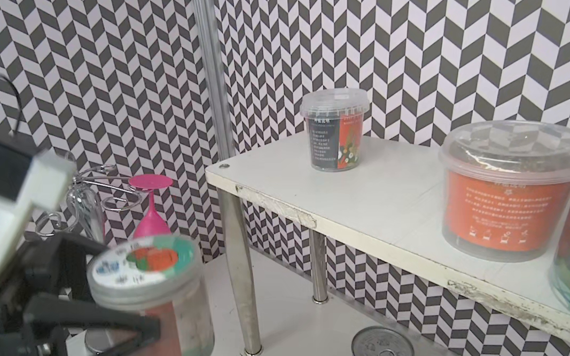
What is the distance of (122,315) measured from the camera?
0.216m

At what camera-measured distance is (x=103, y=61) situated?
25.93 inches

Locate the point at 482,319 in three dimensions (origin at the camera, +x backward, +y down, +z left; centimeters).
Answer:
(-52.7, 19.8, -28.8)

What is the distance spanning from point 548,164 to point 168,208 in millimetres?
717

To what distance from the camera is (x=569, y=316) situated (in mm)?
185

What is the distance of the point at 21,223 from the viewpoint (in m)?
0.204

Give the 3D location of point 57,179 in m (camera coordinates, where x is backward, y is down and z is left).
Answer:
(-0.209, 0.001, 0.138)

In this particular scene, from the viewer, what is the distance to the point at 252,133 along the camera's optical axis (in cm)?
79.7

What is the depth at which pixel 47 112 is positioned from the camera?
1.990ft

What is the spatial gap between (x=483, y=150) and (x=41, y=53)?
2.152 feet

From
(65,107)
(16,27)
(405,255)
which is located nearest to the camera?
(405,255)

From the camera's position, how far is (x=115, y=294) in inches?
8.69

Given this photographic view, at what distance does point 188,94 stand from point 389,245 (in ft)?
2.094

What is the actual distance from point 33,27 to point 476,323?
80.9 centimetres

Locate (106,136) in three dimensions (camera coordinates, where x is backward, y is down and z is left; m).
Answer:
(-0.679, -0.071, 0.344)

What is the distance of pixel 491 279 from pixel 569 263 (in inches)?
1.43

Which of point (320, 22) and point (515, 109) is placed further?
point (320, 22)

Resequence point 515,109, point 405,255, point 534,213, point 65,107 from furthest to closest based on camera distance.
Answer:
point 65,107 > point 515,109 > point 405,255 > point 534,213

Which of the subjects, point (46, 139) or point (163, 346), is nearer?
point (163, 346)

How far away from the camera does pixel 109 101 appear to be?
2.214ft

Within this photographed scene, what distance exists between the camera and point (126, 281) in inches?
8.88

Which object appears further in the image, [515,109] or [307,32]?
[307,32]

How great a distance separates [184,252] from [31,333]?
0.347 feet
